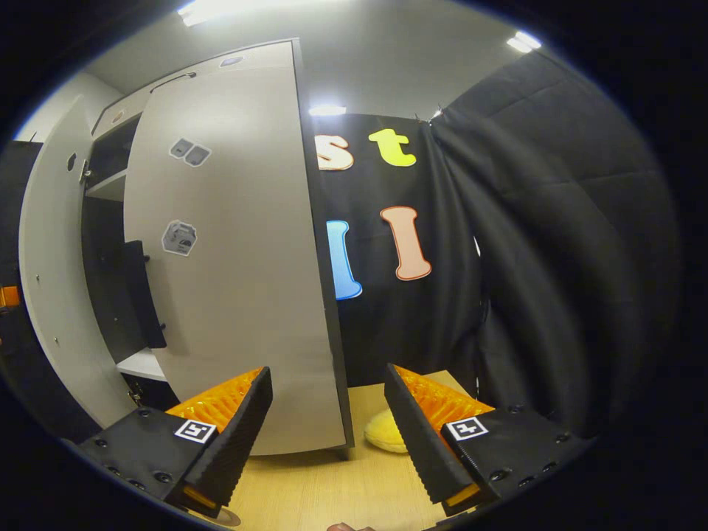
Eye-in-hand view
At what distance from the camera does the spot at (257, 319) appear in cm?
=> About 25.4 cm
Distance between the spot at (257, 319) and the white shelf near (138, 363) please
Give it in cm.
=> About 44.3 cm
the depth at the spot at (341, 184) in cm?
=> About 84.5 cm
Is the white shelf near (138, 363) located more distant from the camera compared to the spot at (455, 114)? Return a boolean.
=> False
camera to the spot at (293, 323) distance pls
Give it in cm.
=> About 26.9 cm
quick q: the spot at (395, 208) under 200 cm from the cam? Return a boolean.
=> True
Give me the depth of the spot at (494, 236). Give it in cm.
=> About 81.3 cm
